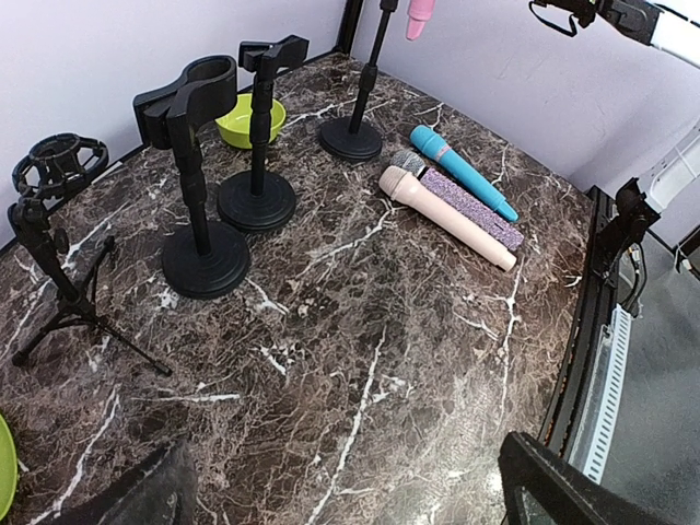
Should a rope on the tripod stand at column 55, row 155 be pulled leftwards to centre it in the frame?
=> No.
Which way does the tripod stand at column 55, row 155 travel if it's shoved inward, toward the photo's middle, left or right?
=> Right.
